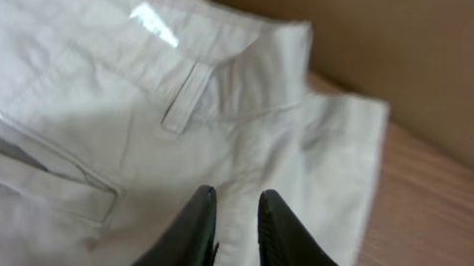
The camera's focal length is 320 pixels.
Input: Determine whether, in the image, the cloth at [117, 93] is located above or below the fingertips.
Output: above
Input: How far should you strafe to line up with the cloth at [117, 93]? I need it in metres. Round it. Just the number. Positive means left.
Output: +0.07
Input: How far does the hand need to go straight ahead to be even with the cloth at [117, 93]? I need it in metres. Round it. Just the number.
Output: 0.09
